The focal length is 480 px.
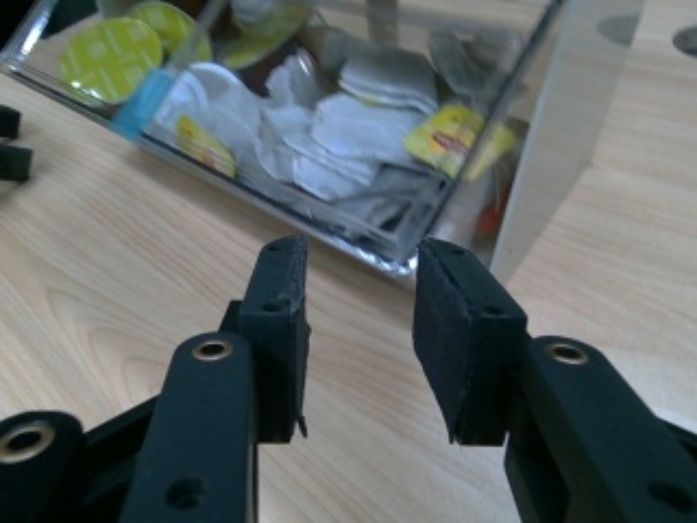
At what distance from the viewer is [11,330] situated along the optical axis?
0.24 metres

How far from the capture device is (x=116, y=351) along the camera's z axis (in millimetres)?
220

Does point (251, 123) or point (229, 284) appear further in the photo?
point (229, 284)

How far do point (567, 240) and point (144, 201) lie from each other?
23.9 centimetres

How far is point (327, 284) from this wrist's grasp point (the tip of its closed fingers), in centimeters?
11.8

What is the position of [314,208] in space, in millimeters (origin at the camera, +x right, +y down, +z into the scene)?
(-13, -20, 176)

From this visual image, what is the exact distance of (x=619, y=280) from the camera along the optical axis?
0.21m

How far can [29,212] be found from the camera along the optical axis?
0.30m

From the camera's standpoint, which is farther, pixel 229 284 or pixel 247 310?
pixel 229 284

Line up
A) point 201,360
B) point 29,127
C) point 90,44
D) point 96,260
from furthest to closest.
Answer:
point 29,127
point 96,260
point 90,44
point 201,360

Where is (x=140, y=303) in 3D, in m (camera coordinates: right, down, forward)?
(-0.107, 0.022, 0.238)

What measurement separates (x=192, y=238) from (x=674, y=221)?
0.24 m

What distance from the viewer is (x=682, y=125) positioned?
0.27 metres

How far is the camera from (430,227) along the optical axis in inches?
5.30

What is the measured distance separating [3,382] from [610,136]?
34.2cm

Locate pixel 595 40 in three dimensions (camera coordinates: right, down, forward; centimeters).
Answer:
(8.4, -7.6, 16.5)

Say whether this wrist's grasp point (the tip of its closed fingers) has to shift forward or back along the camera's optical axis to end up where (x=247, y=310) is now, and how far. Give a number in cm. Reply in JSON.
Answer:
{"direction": "back", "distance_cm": 3.7}

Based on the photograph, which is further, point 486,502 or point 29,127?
point 29,127

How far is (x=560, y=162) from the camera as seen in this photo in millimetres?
202

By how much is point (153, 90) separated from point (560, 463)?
0.19 m

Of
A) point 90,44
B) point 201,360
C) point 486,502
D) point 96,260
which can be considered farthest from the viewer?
point 96,260

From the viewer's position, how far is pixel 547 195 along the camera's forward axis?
21.0cm

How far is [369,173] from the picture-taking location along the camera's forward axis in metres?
0.17

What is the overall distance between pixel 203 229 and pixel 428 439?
16.5cm

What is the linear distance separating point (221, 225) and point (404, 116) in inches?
5.05

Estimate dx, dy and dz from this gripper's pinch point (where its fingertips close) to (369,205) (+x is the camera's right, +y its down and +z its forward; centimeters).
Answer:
(0.5, -2.7, 6.4)

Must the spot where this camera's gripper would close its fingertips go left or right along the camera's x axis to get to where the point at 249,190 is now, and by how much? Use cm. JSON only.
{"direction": "left", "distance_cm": 4.0}
